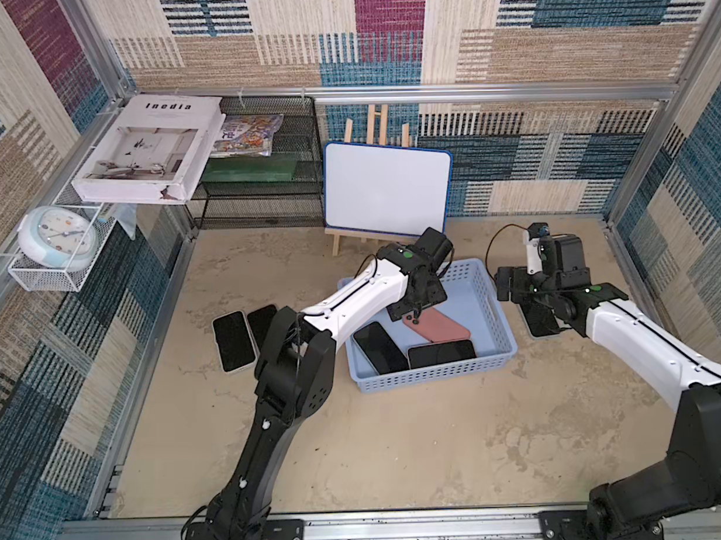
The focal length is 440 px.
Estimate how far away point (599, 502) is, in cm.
67.8
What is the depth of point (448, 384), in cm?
92.1
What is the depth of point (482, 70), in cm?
94.1
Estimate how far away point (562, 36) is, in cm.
88.6
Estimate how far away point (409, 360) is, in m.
0.94
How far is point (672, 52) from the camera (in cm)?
91.6
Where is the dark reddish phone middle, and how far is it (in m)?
(538, 326), 1.012 m
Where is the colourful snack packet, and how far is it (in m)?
(245, 134), 0.865 m
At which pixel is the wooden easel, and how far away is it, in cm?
(382, 114), 98.7 cm
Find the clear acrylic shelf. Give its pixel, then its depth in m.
(55, 280), 0.673 m
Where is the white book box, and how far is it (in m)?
(158, 147), 0.767 m
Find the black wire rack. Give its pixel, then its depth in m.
(281, 188), 1.171 m
